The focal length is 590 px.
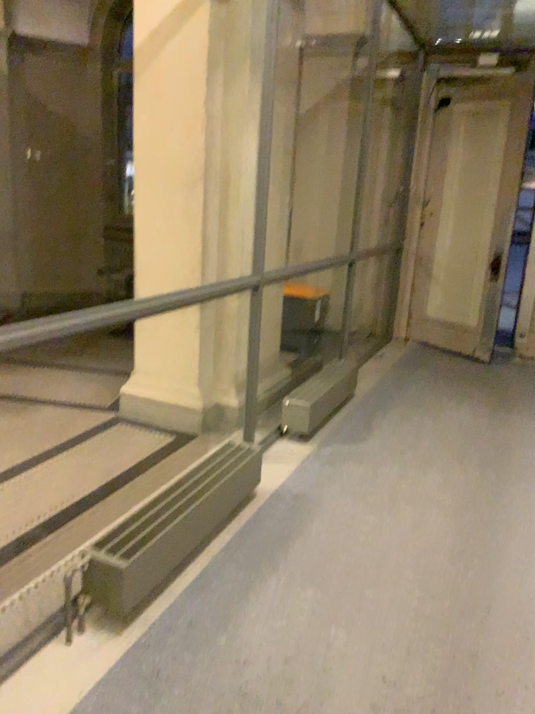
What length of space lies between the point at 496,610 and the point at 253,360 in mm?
1780

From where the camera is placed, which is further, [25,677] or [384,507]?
[384,507]

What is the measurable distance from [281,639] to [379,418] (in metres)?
2.71

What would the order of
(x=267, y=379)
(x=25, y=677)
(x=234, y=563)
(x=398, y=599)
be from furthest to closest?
(x=267, y=379), (x=234, y=563), (x=398, y=599), (x=25, y=677)

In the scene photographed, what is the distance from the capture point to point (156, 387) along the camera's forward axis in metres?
4.20

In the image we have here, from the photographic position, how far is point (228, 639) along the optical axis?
2275 mm

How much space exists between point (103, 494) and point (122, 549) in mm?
1146

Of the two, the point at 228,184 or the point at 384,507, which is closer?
the point at 384,507

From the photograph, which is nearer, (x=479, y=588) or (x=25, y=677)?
(x=25, y=677)

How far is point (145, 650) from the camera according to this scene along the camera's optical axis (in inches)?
86.1

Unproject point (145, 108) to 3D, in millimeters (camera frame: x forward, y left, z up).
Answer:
(3777, 776, 1534)

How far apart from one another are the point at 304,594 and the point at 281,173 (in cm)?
321

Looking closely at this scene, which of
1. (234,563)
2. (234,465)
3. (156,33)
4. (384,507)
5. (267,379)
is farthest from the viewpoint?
(267,379)

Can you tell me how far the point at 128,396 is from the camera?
4250 mm

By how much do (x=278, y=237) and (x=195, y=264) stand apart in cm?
97

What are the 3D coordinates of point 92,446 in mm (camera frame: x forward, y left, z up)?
(4023, 1187, -660)

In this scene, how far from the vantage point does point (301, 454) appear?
4027 millimetres

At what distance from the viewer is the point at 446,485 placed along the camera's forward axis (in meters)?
3.69

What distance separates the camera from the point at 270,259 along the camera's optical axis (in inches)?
184

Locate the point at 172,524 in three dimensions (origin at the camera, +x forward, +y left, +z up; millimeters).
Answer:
(2508, 397, -743)

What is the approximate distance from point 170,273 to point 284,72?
5.94 feet

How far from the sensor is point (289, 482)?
3.61 metres

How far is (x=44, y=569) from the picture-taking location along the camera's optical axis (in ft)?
8.73
